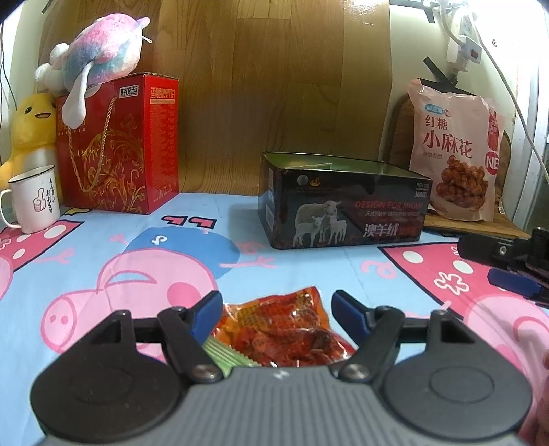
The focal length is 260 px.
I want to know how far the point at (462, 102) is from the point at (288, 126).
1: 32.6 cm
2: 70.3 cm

1

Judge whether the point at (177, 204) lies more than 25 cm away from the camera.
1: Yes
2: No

1

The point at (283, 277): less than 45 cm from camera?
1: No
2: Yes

2

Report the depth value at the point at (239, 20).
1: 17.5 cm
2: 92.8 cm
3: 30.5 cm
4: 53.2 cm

3

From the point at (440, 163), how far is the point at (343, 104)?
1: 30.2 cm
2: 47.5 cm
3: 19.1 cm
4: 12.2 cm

3

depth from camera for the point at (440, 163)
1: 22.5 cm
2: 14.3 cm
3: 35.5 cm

3

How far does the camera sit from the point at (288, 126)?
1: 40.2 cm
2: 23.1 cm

1

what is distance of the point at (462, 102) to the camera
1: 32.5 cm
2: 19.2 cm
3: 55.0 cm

1

